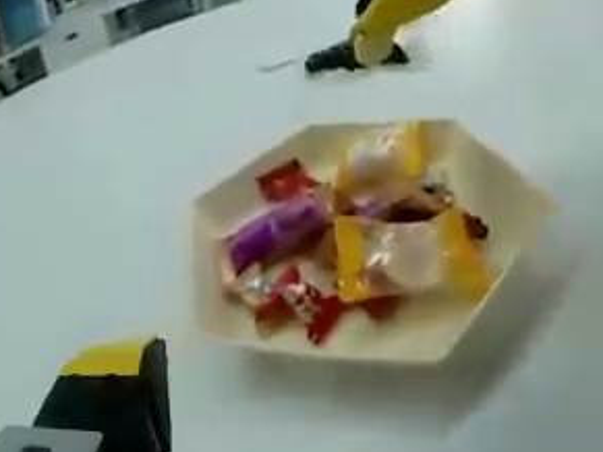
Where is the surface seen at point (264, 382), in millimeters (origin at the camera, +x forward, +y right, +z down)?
(212, -22, 79)

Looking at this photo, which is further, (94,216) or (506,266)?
(94,216)

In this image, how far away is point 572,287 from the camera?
199 millimetres

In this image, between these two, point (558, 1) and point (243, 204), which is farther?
point (558, 1)

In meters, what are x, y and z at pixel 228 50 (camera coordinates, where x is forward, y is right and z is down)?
(0.681, -0.131, -0.279)

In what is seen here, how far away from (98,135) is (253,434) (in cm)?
46.1

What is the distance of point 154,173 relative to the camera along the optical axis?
0.408 m

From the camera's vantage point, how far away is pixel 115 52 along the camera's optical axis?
3.045 ft

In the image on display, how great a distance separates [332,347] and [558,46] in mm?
471

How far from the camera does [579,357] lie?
169mm

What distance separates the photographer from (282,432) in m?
0.189

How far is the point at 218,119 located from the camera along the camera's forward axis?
0.467m

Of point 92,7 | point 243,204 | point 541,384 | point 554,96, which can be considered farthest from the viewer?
point 92,7

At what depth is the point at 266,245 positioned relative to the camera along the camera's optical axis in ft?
0.849

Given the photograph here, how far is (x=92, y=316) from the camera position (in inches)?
10.86

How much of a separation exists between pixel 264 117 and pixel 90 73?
608 millimetres

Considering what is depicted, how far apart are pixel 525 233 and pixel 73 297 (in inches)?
12.27

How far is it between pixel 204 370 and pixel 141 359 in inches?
5.13

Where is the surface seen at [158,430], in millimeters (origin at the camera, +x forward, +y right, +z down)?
(93, -37, 49)

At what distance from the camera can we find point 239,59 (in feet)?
2.056

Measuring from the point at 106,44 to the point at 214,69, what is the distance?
73.73 inches

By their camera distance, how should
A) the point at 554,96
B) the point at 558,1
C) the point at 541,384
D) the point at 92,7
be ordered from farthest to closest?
the point at 92,7 > the point at 558,1 > the point at 554,96 > the point at 541,384
